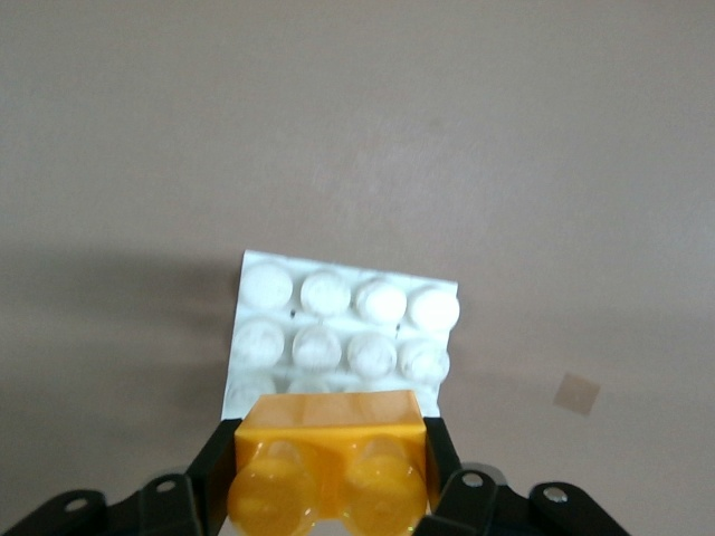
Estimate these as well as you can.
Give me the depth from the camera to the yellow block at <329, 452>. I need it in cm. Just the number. 13.6
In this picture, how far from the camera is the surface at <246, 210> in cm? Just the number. 24.7
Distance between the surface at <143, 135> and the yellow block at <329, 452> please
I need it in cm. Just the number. 19.7
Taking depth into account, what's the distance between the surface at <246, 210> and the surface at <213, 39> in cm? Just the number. 9.4
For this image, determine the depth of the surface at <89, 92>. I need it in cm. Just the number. 22.9
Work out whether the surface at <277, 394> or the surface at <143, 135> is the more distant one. surface at <143, 135>
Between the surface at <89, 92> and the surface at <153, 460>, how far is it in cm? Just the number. 21.1
